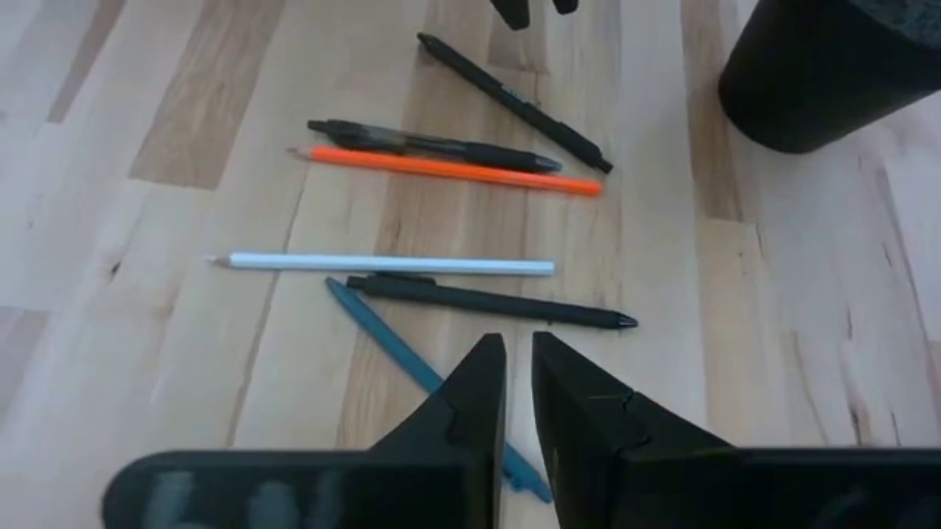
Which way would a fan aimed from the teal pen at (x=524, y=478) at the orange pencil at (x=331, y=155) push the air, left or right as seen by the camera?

Left.

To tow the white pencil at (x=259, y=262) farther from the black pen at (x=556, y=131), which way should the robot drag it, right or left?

Left.

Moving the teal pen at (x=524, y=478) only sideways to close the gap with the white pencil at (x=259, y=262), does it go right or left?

Left.

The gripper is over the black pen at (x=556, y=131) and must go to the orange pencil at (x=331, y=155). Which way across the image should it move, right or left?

Left.

